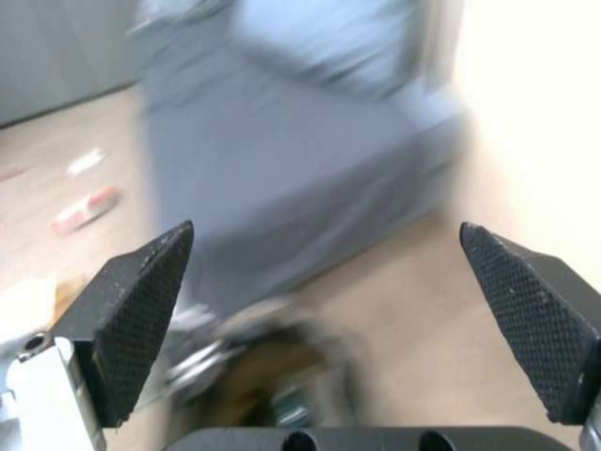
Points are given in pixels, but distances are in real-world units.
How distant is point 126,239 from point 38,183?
511 millimetres

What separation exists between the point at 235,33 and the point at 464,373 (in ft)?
2.67

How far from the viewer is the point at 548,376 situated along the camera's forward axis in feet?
0.27

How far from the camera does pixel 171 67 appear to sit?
2.525ft

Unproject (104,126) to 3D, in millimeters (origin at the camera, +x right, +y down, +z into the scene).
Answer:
(-813, -306, 1244)

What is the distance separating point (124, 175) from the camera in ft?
3.52

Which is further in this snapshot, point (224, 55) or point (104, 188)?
point (104, 188)

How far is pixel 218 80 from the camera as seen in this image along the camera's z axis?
710 mm

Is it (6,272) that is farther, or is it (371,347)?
(6,272)

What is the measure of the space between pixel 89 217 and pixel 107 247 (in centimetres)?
14.8

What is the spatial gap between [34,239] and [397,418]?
1153mm

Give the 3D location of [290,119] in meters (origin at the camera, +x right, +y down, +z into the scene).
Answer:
(-0.026, -0.159, 0.611)

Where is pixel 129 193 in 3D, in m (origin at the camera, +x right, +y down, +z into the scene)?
(-0.584, -0.081, 1.025)

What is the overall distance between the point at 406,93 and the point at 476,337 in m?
0.42

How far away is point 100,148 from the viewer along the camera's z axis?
117.5cm

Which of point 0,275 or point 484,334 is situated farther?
point 0,275

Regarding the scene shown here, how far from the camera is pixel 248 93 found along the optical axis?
673 millimetres

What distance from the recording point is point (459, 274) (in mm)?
735

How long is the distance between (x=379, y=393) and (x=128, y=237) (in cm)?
78.9

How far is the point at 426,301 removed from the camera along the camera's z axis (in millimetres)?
712

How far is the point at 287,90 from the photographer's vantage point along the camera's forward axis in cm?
65.8
